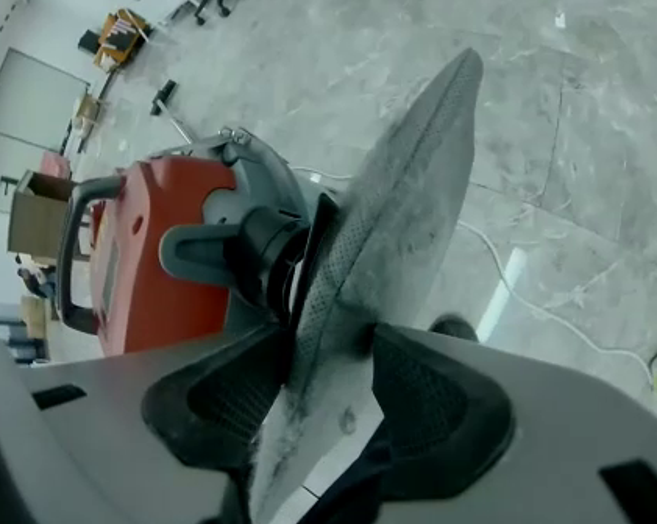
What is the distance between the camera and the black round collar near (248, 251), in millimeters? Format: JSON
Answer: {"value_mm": 126}
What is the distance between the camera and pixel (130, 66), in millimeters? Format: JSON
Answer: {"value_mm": 2043}
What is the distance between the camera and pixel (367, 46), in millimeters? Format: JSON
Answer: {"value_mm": 490}
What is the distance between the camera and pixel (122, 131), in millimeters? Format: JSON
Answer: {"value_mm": 1533}
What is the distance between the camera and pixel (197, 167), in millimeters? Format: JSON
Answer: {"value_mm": 158}
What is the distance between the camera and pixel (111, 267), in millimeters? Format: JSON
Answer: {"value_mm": 145}
